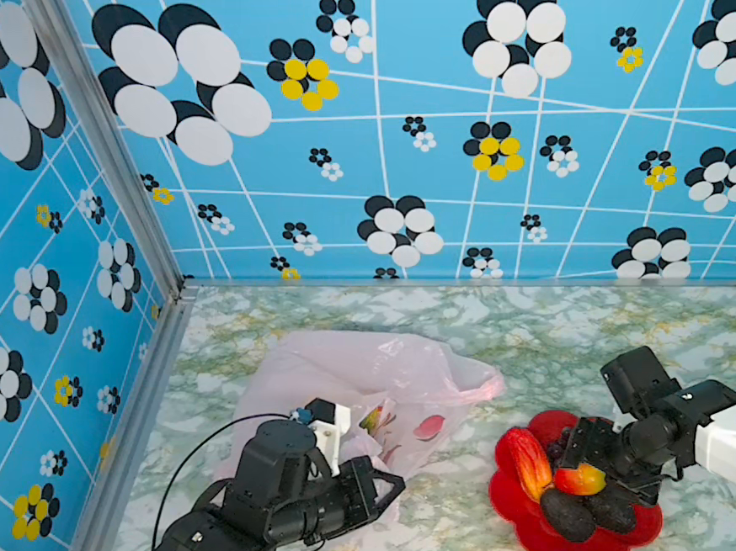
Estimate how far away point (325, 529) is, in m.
0.635
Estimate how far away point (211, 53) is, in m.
0.918
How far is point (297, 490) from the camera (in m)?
0.582
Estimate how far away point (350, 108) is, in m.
0.994
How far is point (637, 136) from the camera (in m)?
1.026
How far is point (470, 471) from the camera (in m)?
0.978
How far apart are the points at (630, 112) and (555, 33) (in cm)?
18.5
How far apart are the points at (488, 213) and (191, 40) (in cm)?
55.3
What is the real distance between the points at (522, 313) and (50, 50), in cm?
85.2
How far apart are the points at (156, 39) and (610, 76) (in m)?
0.676
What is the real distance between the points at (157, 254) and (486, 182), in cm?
64.4
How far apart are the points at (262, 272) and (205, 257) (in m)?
0.113
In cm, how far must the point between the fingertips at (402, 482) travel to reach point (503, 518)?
21.1
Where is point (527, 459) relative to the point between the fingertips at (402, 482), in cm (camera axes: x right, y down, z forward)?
17.8, 0.8, 18.1
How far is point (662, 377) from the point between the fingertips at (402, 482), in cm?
32.4
